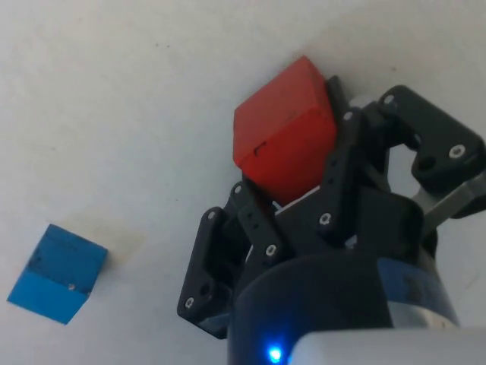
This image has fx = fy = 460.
Input: would the blue cube be more than 33mm across
Return JSON.
Output: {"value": true}
Input: What is the distance between the camera and the blue cube? I need it in millimetres. Return JSON.
Output: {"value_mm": 347}
